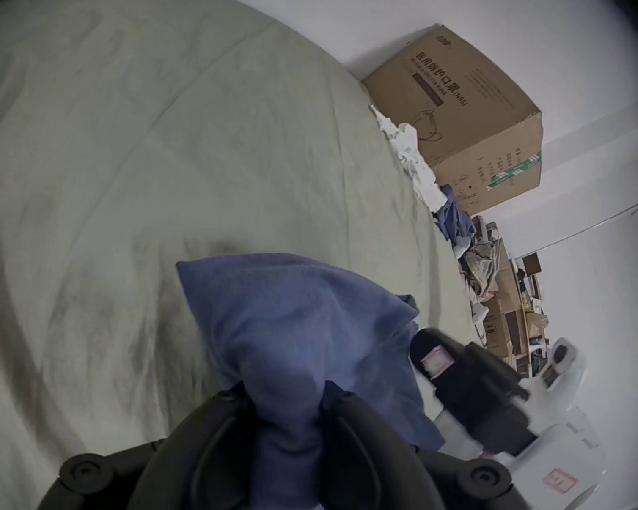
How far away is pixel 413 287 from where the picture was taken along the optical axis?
365 mm

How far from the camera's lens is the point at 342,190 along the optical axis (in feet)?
1.01

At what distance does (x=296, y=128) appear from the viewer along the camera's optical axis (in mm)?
289

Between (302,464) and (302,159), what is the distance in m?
0.28

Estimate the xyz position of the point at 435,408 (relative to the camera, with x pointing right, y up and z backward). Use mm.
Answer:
(202, -243, -313)

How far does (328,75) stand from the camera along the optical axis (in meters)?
0.55

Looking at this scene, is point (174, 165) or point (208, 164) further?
point (208, 164)

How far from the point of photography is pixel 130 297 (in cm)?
10.1

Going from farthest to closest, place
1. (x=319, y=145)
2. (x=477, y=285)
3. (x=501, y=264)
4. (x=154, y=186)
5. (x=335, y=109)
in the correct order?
(x=501, y=264)
(x=477, y=285)
(x=335, y=109)
(x=319, y=145)
(x=154, y=186)

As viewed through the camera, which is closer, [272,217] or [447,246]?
[272,217]

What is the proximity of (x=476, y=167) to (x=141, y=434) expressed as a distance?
3.116 ft

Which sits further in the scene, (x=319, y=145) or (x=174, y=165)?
(x=319, y=145)

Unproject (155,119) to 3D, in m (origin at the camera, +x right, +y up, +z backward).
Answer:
(-0.128, 0.117, -0.147)

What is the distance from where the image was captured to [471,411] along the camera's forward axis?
0.397ft

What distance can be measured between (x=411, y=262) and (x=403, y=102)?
0.72m

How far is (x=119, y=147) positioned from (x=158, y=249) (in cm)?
8.6

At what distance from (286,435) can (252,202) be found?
0.17 metres

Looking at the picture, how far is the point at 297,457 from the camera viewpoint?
71mm

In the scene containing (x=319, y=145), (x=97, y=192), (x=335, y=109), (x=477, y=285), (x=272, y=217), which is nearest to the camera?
(x=97, y=192)

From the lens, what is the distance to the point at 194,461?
0.139 ft

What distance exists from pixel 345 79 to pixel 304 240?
29.13 inches

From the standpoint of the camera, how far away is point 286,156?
247 mm

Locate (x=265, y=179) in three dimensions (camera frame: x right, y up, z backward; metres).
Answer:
(-0.048, 0.071, -0.211)
